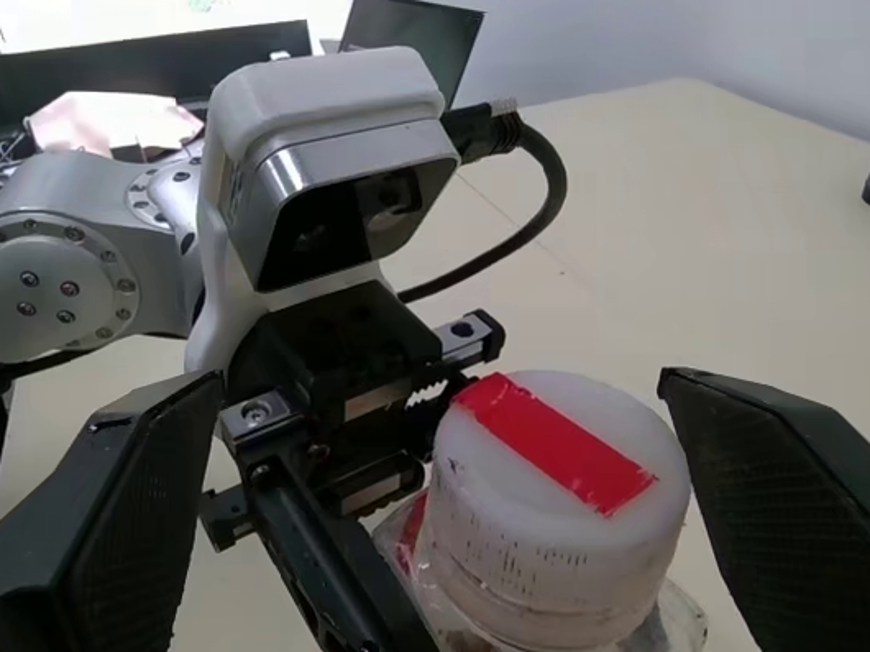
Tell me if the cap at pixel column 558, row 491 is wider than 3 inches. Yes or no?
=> no
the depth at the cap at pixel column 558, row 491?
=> about 3.5 inches
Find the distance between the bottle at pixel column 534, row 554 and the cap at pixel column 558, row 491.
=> about 0.4 inches
